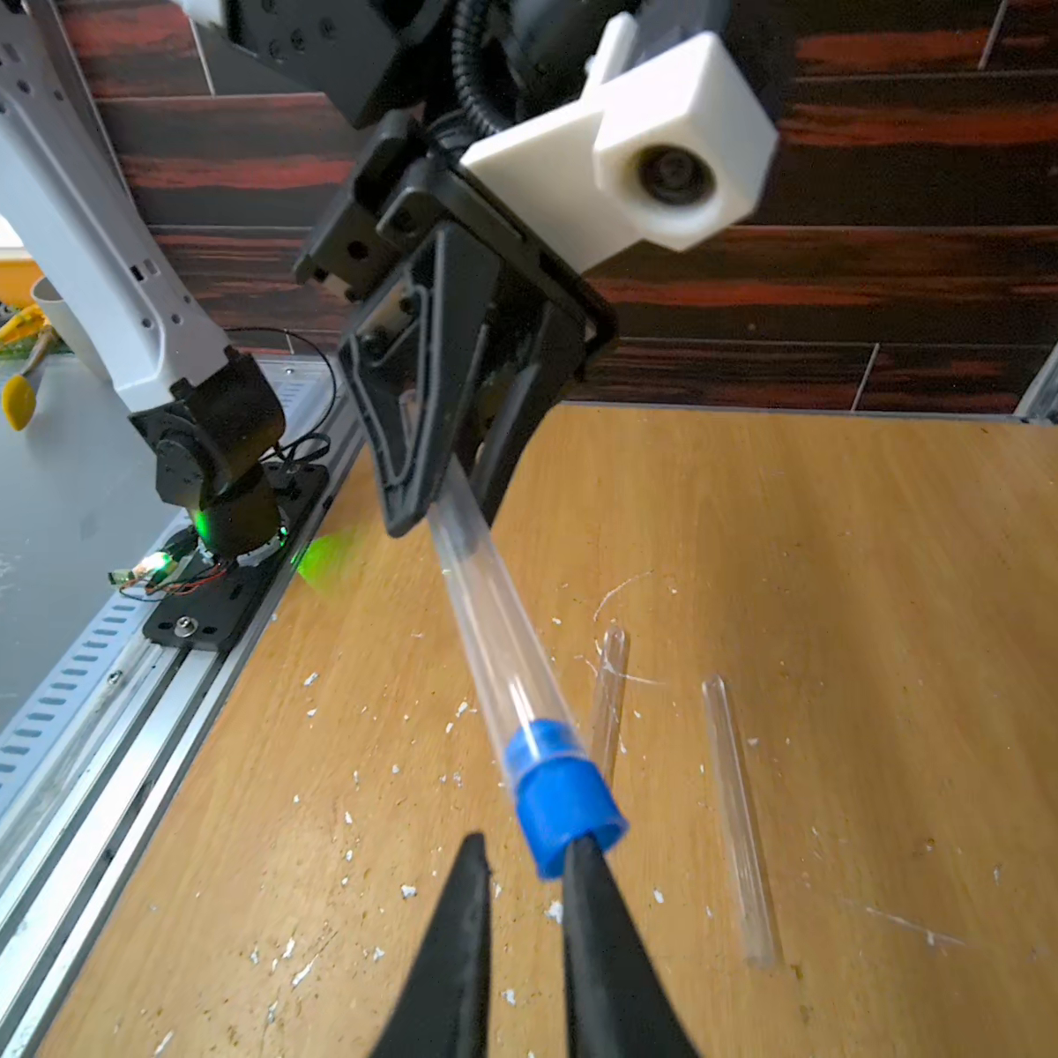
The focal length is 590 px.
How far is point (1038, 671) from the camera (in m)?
0.395
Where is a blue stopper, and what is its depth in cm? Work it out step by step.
Location: (567, 806)
Endpoints: (517, 814), (597, 771)
Size in the image = sqrt((597 - 517)^2 + (814 - 771)^2) = 91 px
Physical size ≈ 1.5 cm
Depth = focal length * physical size / size in the image = 590 * 1.5 / 91 = 9.7 cm
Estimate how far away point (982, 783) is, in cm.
34.2
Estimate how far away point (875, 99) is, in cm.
51.9
